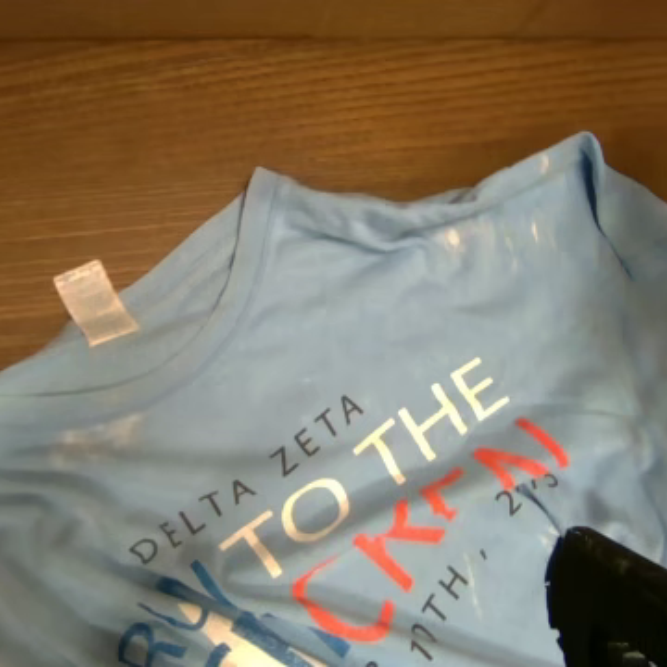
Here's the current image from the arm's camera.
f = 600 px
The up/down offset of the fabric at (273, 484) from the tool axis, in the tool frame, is 14 centimetres down.
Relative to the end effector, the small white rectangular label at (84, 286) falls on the left.
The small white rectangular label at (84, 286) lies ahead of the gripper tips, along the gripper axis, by 23 centimetres.
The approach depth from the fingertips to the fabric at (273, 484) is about 18 centimetres.
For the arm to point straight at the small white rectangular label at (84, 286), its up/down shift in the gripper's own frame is 5 centimetres down.
